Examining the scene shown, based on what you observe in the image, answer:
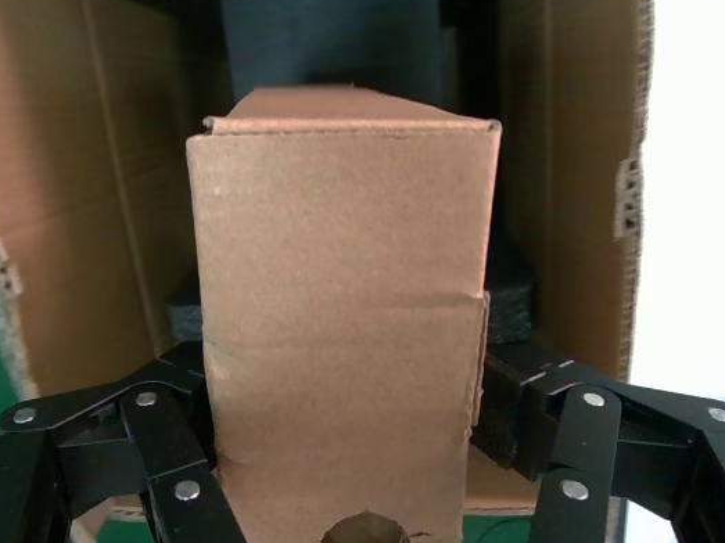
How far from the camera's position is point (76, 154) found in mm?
361

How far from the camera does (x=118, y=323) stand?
0.40m

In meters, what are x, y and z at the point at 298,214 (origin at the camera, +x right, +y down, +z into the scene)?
(-0.012, -0.011, 0.112)

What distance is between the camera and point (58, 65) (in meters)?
0.35

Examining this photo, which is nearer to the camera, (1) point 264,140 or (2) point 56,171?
(1) point 264,140

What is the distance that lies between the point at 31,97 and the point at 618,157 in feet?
0.98

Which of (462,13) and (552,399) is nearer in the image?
(552,399)

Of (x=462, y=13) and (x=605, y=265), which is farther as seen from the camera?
(x=462, y=13)

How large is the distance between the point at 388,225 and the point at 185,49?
478 mm

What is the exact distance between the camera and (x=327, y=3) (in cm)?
46.9

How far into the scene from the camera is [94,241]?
1.224ft

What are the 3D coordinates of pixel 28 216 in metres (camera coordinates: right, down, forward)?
(-0.178, -0.029, 0.308)

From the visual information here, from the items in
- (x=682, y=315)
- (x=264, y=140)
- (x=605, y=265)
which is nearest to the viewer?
(x=264, y=140)

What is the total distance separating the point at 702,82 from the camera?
0.42 meters

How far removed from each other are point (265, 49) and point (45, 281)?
0.27m

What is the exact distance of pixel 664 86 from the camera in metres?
0.42

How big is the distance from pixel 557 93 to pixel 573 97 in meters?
0.03

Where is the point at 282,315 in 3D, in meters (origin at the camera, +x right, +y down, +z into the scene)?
(-0.016, 0.009, 0.118)

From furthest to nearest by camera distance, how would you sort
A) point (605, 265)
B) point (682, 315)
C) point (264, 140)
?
1. point (682, 315)
2. point (605, 265)
3. point (264, 140)

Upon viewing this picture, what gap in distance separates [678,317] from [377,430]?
1.386ft

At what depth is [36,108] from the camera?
0.32 m

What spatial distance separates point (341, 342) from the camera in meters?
0.12

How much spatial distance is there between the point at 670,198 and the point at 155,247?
1.231 feet
